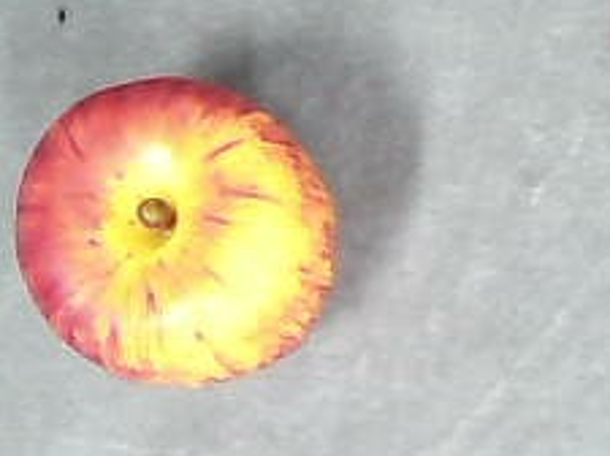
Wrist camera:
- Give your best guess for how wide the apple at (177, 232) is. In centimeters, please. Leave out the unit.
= 7.5
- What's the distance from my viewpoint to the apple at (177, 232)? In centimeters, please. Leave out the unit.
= 28.2
